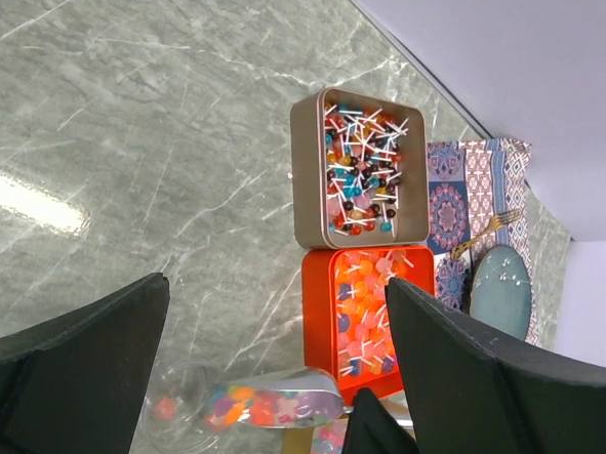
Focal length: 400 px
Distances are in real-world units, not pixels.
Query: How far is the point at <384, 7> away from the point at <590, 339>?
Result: Roughly 82cm.
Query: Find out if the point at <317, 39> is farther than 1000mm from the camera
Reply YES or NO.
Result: NO
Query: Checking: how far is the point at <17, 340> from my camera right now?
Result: Maybe 8cm.
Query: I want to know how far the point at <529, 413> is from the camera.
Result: Roughly 6cm.
